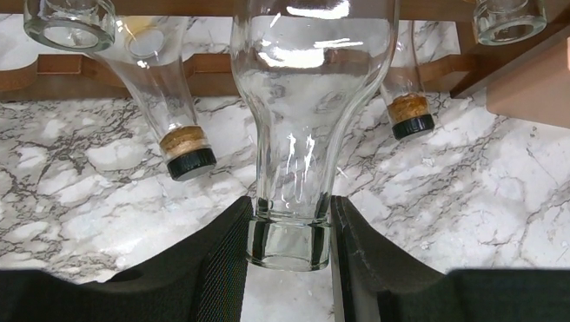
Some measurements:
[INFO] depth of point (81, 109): 283 mm.
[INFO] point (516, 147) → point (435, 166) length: 82 mm.
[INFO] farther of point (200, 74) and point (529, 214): Point (529, 214).
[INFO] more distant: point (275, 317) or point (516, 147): Point (516, 147).
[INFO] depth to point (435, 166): 307 mm.
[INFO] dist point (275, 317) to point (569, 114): 290 mm.
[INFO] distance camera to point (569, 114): 298 mm.
